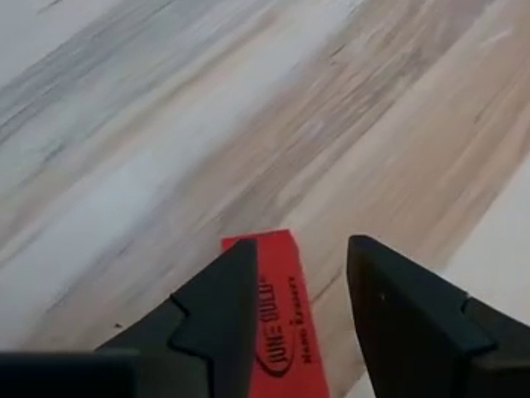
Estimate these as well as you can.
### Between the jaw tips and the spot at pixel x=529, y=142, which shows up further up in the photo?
The spot at pixel x=529, y=142

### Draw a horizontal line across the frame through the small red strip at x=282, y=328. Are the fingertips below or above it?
Above

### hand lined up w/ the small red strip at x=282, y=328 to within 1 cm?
No

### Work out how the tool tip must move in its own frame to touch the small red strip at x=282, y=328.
Left: 0.5 cm, down: 2.4 cm, forward: 0.7 cm

